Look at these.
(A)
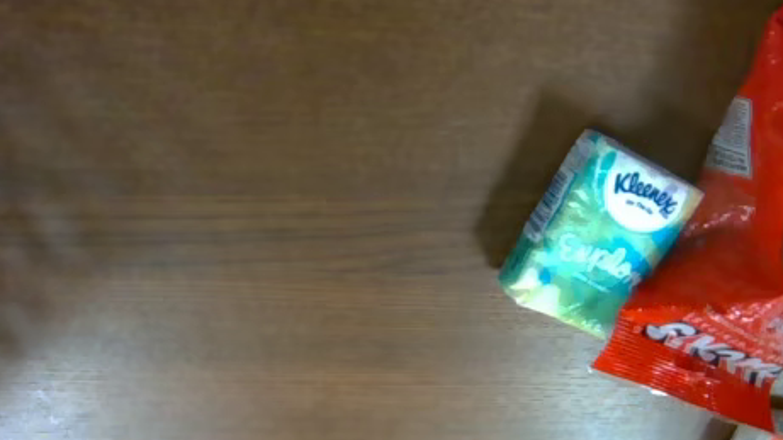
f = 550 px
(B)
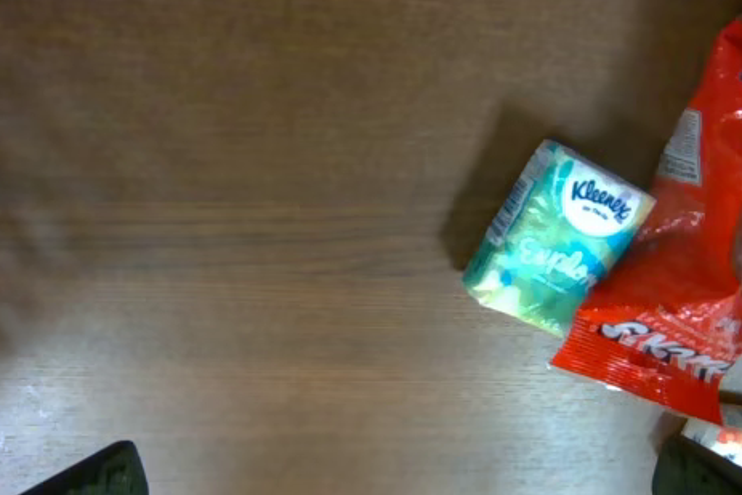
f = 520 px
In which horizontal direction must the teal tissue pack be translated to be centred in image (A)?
Left
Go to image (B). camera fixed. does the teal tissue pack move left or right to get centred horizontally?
Left
